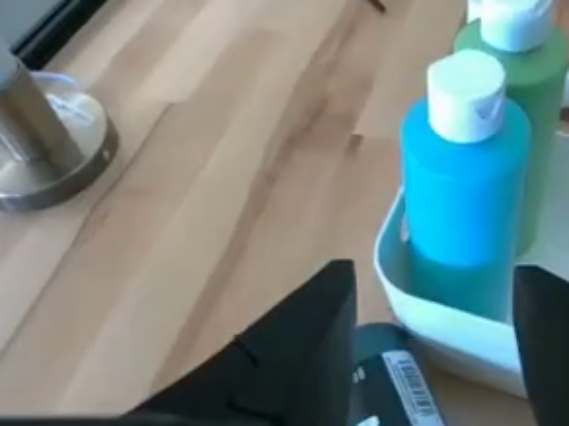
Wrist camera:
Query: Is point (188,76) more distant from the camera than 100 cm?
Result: no
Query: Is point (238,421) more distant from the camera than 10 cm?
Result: no
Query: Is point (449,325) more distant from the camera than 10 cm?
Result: yes
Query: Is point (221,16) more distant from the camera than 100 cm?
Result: no
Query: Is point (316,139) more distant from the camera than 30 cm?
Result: yes
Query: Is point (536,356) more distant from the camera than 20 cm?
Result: no
